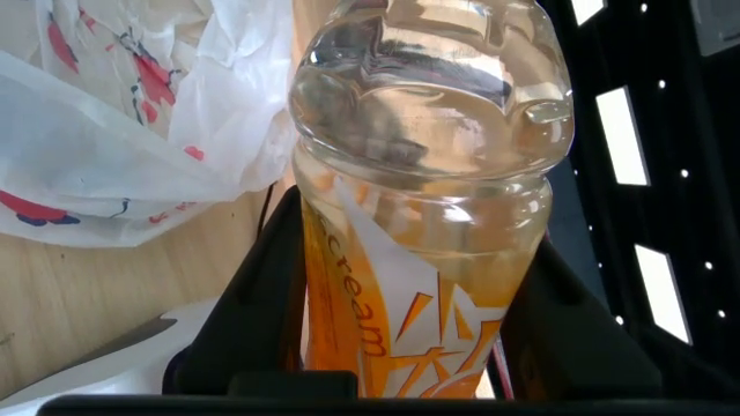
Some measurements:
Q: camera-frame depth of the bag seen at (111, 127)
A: 6.3 in.
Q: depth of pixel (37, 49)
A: 7.4 in.
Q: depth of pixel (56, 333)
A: 6.1 in.
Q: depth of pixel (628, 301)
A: 137.0 in.
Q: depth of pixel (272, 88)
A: 13.7 in.
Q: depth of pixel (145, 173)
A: 7.1 in.
